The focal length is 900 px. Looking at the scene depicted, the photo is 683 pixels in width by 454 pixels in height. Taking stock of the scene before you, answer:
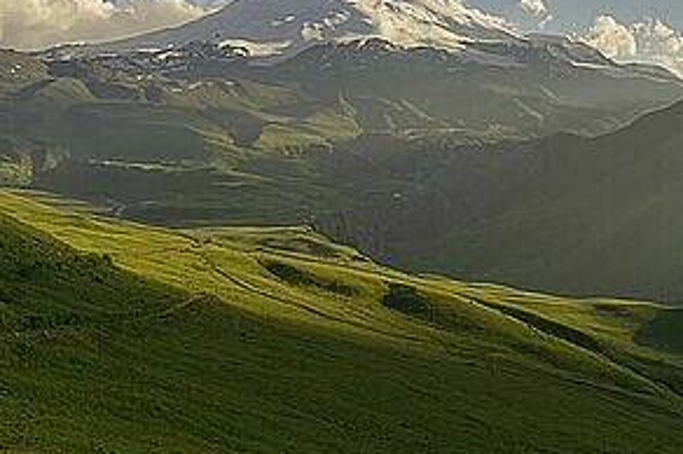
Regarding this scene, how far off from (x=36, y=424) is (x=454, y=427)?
33.1 metres

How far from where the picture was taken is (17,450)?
4277cm

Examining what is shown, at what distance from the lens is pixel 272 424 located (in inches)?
2385

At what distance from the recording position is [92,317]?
7966 cm

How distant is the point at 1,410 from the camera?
50.1 m

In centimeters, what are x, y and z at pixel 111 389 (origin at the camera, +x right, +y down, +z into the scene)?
(-1466, 1046, 6030)

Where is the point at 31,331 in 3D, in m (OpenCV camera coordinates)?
(-22.97, 7.75, 70.51)

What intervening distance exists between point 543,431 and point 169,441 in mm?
34725

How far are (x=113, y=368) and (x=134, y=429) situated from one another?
1446cm

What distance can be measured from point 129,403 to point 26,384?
6.15 m

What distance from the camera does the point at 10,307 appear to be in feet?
245

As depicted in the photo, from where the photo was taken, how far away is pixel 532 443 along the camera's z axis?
6900 cm

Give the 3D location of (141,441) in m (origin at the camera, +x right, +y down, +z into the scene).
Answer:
(-10.49, 11.38, 49.72)

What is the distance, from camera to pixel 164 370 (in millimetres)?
68764

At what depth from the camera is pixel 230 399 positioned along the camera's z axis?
6482 centimetres

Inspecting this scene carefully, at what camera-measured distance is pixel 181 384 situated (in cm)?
6551
